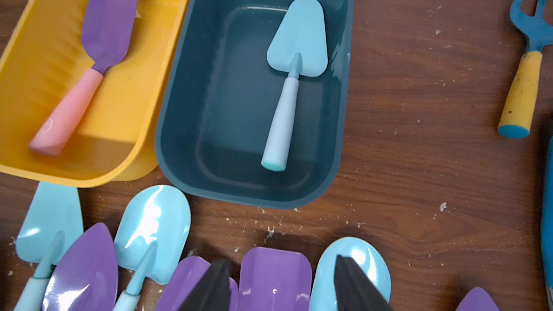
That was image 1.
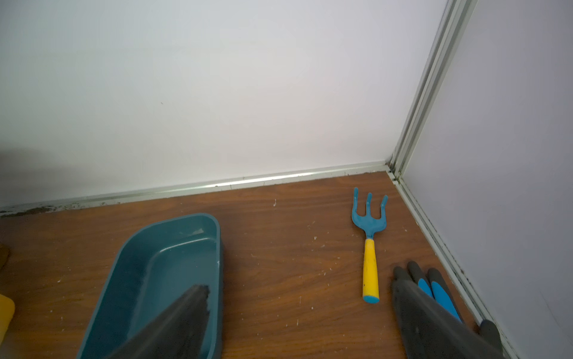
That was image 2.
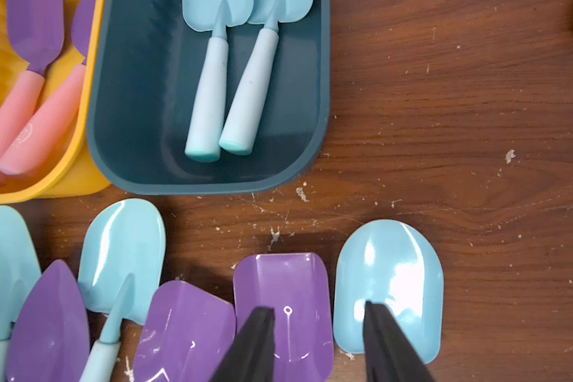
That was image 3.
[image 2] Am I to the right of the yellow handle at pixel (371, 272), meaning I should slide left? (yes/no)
no

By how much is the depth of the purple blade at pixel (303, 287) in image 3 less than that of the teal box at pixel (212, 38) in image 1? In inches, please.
3.0 in

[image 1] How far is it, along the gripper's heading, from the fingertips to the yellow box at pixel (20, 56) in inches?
7.6 in

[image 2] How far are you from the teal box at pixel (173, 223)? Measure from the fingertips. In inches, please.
14.5 in

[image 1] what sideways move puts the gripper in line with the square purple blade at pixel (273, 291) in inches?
left by 0.2 in

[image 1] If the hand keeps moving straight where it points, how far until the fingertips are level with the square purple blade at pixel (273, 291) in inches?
3.2 in

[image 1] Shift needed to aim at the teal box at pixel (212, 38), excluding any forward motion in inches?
left by 3.2 in; up by 2.4 in

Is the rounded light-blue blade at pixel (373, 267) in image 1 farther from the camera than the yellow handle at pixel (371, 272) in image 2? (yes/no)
no

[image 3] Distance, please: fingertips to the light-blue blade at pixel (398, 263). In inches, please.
5.1 in

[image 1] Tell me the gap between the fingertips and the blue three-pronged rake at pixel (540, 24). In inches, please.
17.6 in

